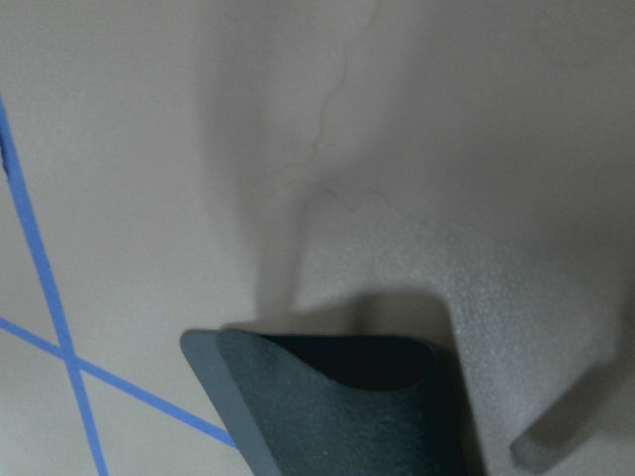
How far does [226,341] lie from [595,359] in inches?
4.56

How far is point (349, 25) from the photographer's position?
3.78 inches

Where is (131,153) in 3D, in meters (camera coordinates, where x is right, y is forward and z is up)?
(-0.057, 0.141, 0.026)

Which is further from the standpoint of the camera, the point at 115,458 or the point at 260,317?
the point at 115,458

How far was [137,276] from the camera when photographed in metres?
0.17

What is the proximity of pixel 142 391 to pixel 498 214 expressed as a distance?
7.36 inches

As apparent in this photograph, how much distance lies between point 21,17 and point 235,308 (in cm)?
10.9

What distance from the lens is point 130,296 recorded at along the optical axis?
18.2cm

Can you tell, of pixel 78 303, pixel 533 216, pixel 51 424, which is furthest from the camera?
pixel 51 424

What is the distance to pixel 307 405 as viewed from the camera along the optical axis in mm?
158

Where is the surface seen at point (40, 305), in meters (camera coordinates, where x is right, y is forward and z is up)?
(-0.132, 0.217, -0.033)

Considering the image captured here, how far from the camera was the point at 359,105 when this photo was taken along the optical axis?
0.10 metres

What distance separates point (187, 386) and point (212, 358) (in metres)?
0.03

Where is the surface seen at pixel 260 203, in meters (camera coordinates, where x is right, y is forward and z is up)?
(-0.016, 0.131, 0.009)

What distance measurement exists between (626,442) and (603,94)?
9.4 cm

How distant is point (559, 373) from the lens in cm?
11.9

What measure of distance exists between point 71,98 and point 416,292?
11.8 centimetres

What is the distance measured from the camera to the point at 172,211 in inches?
5.80

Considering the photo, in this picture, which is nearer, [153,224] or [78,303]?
[153,224]

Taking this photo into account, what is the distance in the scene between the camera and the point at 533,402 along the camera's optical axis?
127mm

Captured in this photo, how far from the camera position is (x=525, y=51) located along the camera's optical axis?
85mm

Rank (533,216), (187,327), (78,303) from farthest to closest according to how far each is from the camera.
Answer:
(78,303) > (187,327) > (533,216)

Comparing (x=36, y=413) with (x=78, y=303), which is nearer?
(x=78, y=303)
